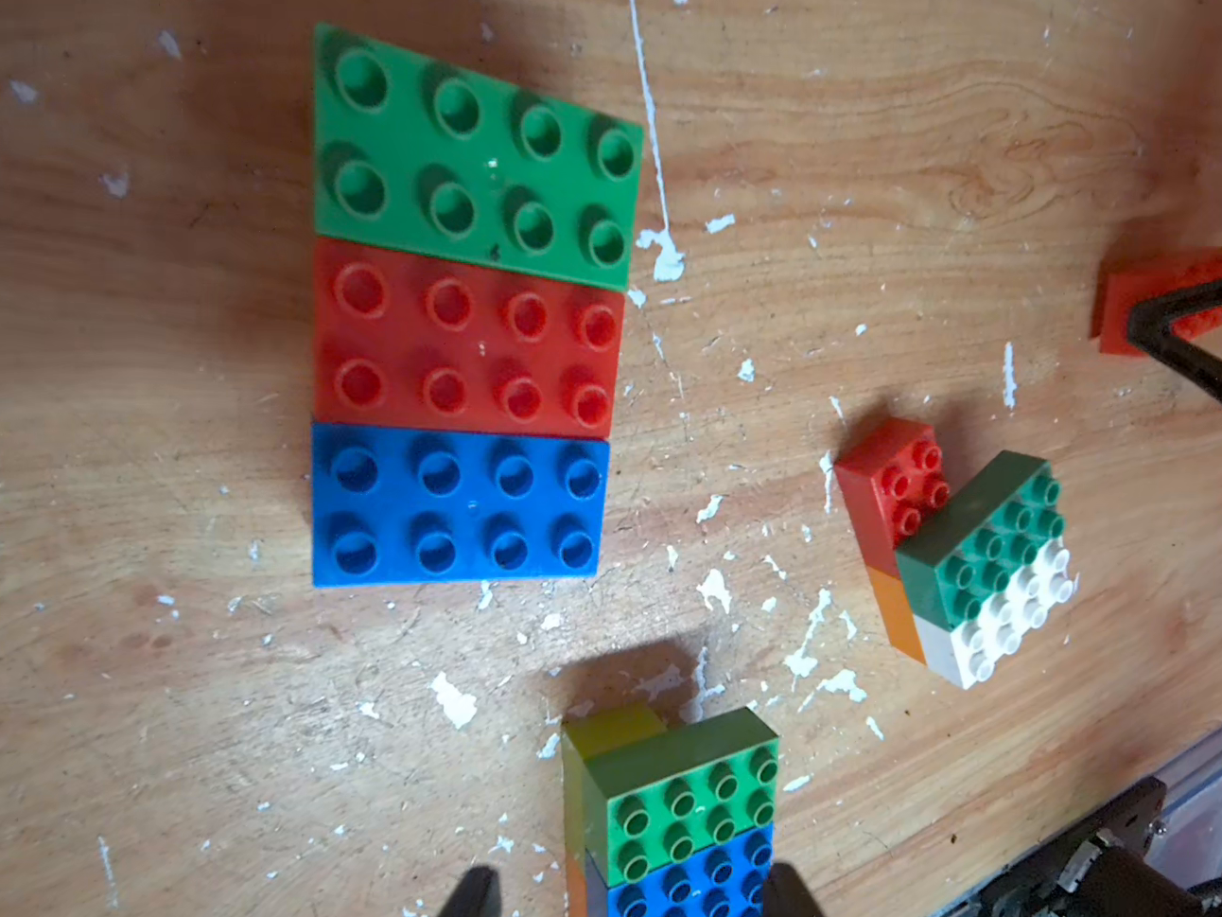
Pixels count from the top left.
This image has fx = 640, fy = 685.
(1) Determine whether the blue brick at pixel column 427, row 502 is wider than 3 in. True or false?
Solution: False
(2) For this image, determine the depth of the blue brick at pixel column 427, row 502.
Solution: Roughly 5 in.
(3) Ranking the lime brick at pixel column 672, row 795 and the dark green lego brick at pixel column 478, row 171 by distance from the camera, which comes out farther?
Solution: The lime brick is farther.
